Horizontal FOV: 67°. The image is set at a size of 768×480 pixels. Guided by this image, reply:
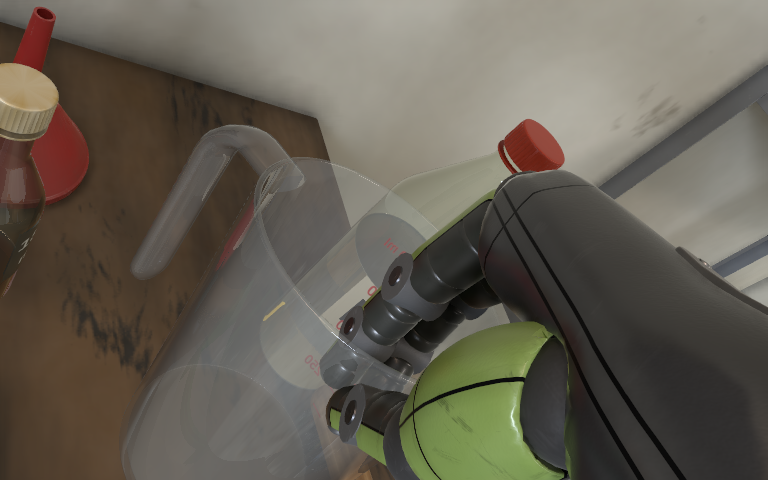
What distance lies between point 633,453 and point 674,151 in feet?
3.355

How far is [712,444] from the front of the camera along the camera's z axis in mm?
68

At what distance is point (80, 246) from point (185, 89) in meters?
0.225

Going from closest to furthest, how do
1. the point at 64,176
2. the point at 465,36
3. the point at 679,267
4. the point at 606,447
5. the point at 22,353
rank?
the point at 606,447, the point at 679,267, the point at 22,353, the point at 64,176, the point at 465,36

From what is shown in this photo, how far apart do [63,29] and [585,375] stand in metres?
0.571

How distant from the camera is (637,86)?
33.06 inches

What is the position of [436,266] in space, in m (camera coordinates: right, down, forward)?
(0.014, 0.007, 0.158)

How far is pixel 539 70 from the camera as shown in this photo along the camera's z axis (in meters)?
0.748

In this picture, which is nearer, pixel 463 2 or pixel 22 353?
pixel 22 353

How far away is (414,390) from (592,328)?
43mm

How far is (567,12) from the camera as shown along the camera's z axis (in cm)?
67.5

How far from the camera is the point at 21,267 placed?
388 mm

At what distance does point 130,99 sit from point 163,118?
0.032 metres

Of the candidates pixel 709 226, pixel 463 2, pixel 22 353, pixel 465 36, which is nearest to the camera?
pixel 22 353

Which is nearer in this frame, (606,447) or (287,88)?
(606,447)

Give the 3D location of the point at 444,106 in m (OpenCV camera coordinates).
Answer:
(0.078, -0.173, 0.755)

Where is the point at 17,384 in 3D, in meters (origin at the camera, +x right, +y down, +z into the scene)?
(-0.219, 0.086, 0.349)

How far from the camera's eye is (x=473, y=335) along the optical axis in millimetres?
112

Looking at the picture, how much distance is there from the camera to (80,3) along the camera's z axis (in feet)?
1.643

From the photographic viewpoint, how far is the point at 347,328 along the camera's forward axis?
18.5 cm

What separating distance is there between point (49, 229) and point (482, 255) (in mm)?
385

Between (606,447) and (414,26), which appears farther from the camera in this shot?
(414,26)

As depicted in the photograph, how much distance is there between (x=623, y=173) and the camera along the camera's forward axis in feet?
3.403
